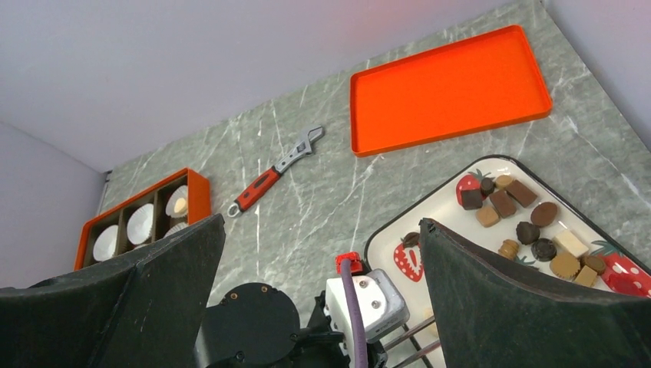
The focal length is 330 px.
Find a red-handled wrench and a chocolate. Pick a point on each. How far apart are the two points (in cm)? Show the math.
Red-handled wrench: pixel (312, 133), depth: about 67.0 cm
Chocolate: pixel (516, 188), depth: about 45.4 cm
Offset in the image plane: about 31.0 cm
Depth offset = 67.0 - 45.4 = 21.6 cm
Total distance = sqrt(offset in the image plane^2 + depth offset^2) = sqrt(31.0^2 + 21.6^2) = 37.8 cm
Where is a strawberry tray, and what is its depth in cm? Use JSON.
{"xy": [625, 279], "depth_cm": 37.0}
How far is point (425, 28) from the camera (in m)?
0.669
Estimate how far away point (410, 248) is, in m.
0.491
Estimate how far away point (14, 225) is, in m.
0.747
